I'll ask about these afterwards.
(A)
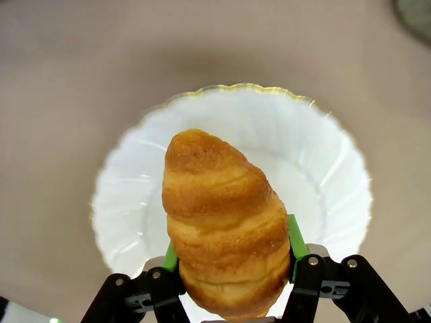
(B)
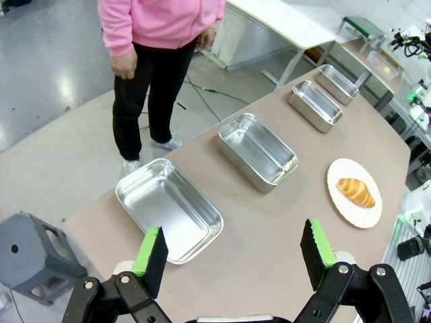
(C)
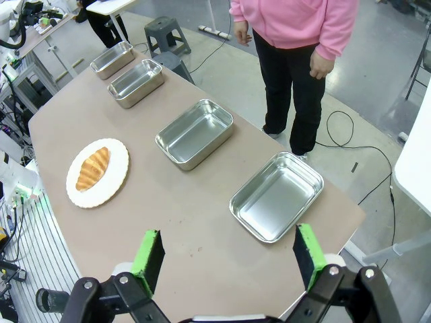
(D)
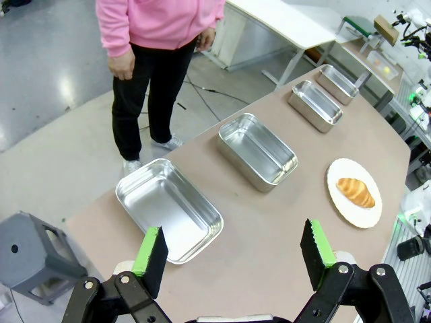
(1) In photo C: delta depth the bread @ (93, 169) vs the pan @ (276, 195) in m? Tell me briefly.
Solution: Estimated 0.095 m.
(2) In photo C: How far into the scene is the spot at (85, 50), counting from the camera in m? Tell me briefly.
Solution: 2.761 m.
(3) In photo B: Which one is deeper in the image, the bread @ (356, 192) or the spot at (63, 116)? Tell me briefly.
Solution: Farther: the spot at (63, 116)
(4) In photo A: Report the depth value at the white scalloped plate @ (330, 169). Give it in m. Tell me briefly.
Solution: Its depth is about 0.162 m.
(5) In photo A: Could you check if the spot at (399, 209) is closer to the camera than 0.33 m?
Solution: yes
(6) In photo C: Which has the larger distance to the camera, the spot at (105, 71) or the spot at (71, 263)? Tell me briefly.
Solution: The spot at (105, 71) is the farther one.
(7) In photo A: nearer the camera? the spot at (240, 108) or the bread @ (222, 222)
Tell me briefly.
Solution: The bread @ (222, 222) is the nearer one.
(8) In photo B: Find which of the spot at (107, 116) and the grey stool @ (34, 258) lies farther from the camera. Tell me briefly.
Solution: The spot at (107, 116) lies farther out.
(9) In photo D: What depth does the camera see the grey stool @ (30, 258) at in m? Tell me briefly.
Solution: 0.653 m.
